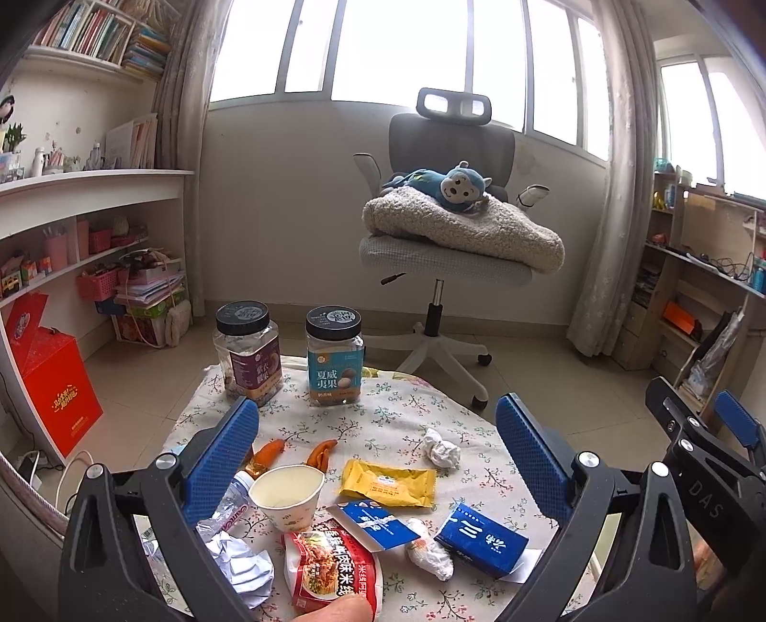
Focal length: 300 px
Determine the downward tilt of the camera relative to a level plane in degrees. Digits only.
22
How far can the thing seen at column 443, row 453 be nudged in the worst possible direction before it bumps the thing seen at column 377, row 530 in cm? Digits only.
12.7
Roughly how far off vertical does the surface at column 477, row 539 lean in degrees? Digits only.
88
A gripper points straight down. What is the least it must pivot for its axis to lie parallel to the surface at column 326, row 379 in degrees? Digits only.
2
